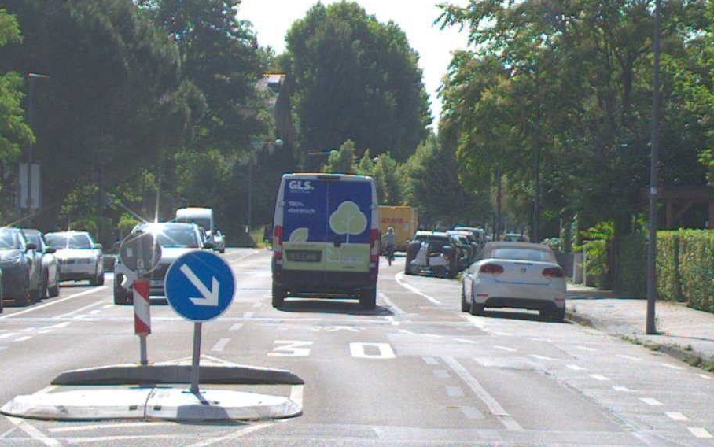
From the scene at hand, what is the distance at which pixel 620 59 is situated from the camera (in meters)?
69.7

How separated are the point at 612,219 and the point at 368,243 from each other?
2918 centimetres

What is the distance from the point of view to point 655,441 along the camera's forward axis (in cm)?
1944

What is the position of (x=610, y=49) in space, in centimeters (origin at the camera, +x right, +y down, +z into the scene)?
(632, -432, 6722)

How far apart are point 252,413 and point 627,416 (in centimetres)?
323

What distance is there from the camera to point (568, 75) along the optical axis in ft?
223

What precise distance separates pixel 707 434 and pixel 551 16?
5124 centimetres

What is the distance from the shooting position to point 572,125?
68690mm

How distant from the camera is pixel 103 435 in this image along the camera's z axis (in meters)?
19.2

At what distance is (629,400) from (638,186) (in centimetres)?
4104

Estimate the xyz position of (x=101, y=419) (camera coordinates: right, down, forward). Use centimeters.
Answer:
(-197, 150, 2073)

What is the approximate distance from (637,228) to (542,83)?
17.3 feet

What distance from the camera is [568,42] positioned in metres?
70.4

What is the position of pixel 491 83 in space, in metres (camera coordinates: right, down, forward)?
(3.44, -3.56, 69.02)

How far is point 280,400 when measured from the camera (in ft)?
71.7

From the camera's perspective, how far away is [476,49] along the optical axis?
237ft

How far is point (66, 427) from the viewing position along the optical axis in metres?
20.1
